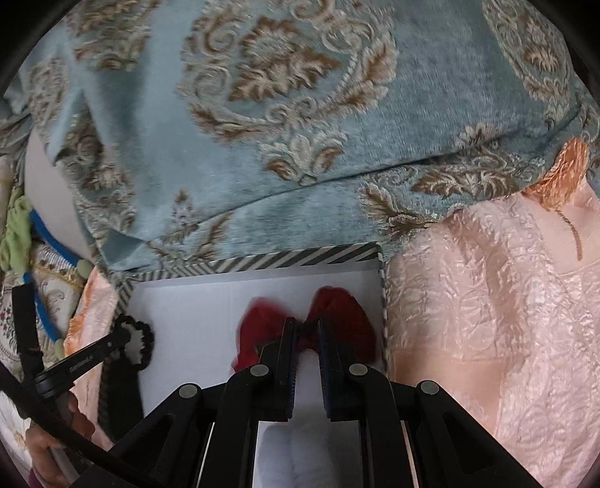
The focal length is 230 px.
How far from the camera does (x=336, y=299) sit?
0.520 ft

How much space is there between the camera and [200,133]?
0.634ft

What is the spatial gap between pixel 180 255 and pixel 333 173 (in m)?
0.203

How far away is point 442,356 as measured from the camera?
0.117m

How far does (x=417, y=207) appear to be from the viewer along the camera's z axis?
0.158m

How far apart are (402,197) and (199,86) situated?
0.722 ft

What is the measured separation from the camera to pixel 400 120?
0.154 m

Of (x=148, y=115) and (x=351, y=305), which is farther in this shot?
(x=148, y=115)

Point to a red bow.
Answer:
(341, 311)

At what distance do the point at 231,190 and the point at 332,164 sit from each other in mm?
107

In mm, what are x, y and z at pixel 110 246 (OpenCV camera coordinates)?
(-346, -37, 311)

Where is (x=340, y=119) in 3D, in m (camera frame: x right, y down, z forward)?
(0.033, -0.125, 0.168)

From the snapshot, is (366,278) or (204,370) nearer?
(366,278)

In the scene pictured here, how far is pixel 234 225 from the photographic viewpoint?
0.762ft

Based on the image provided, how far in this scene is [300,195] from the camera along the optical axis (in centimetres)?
21.8

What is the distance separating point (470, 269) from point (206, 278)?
241mm

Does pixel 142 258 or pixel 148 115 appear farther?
pixel 142 258

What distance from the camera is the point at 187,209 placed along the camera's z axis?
0.842 ft
